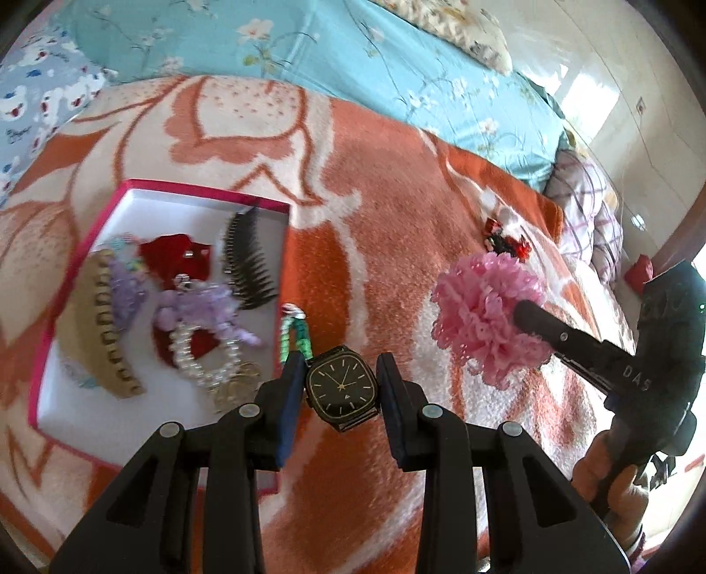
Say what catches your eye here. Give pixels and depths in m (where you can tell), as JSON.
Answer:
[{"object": "pink-rimmed white box", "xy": [62, 305]}, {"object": "black comb", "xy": [247, 261], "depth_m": 0.242}, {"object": "black square-faced watch", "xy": [343, 387], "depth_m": 0.108}, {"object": "pearl bracelet", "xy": [205, 353]}]

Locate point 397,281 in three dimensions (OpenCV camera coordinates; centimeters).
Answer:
(6.7, -1.0, 31.3)

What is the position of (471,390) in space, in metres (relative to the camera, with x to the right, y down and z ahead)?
(0.133, 0.102, 0.238)

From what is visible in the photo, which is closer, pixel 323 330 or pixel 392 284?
pixel 323 330

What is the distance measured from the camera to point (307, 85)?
421mm

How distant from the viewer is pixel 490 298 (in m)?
0.145

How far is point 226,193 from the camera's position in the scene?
0.901 feet

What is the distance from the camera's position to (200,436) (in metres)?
0.070

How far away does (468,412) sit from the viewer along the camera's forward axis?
0.222 m

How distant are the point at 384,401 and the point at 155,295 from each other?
0.712 ft

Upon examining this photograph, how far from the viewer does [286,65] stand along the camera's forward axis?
1.242ft

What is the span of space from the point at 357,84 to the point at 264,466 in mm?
590

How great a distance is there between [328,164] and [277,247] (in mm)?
204

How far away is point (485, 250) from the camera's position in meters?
0.396

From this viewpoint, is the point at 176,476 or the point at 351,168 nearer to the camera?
the point at 176,476

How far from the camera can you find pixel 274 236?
295 mm

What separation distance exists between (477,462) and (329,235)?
0.310 metres

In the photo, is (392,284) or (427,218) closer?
(392,284)
